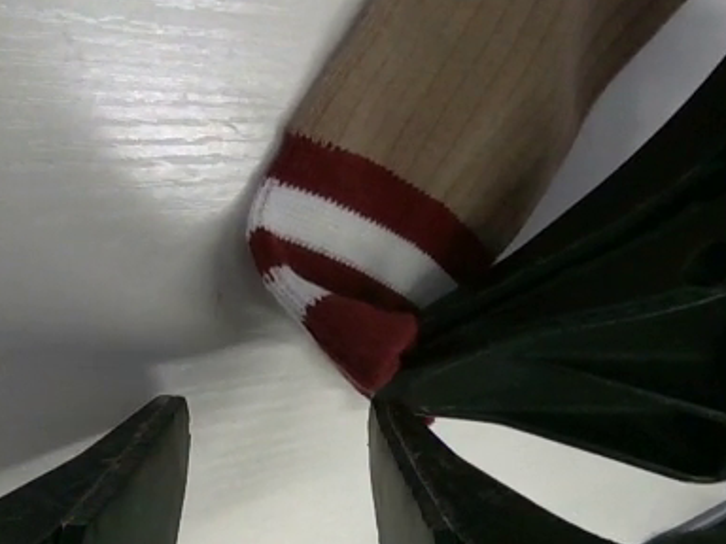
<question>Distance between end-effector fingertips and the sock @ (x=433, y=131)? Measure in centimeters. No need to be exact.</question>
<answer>~7cm.</answer>
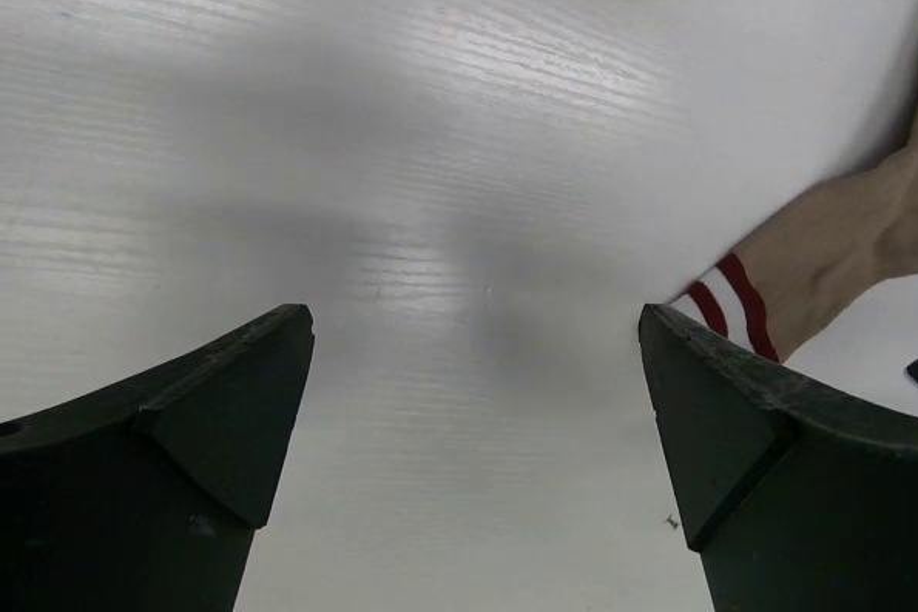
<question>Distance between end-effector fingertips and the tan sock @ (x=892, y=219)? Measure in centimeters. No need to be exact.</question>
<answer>~27cm.</answer>
